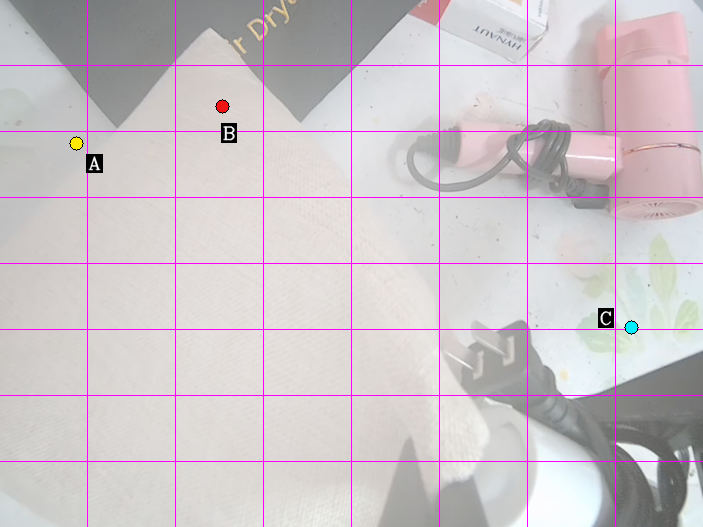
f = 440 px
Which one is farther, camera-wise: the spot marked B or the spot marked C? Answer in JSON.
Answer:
{"estimate": "spot marked C"}
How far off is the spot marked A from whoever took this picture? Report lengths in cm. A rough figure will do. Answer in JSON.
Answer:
{"estimate_cm": 28}
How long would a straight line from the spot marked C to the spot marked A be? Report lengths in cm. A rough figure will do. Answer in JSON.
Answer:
{"estimate_cm": 40}
